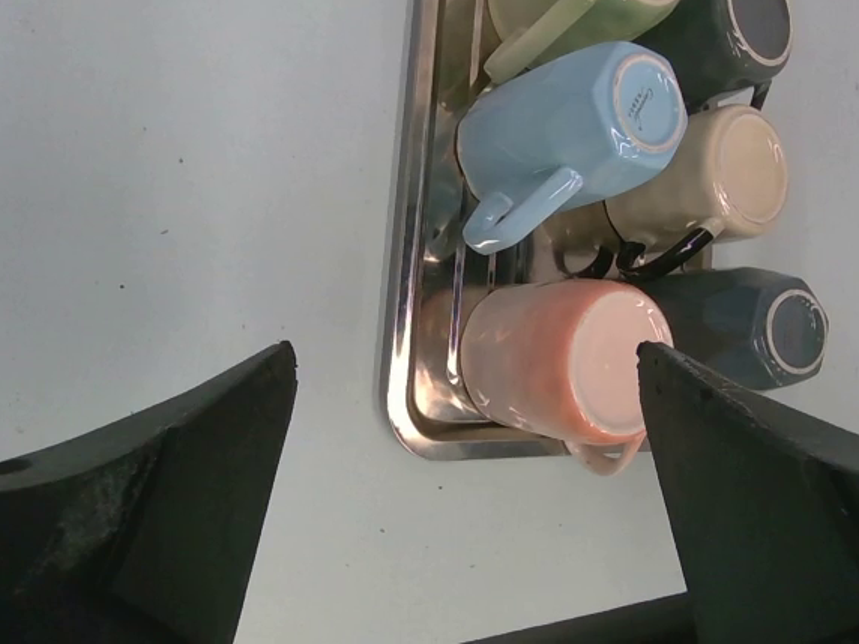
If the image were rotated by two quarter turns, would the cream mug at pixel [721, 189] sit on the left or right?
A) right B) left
B
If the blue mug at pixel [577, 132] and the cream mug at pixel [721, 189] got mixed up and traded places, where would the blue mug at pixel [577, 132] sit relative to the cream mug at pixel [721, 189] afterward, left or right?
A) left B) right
B
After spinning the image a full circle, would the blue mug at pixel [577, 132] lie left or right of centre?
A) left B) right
B
